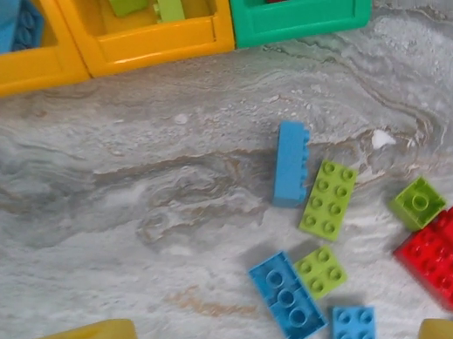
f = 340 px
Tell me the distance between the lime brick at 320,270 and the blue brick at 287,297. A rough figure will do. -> 3 centimetres
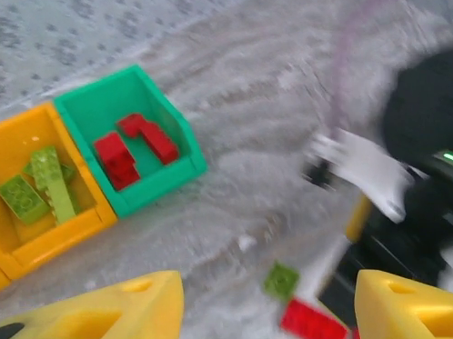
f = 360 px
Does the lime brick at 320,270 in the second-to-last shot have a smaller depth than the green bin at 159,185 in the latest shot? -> Yes
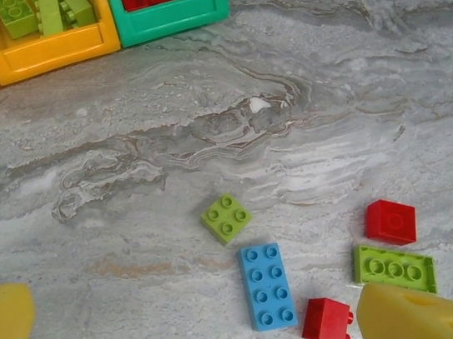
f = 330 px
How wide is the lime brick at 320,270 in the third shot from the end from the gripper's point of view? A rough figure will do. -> 3 centimetres
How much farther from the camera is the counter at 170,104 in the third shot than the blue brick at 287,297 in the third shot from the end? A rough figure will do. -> 8 centimetres
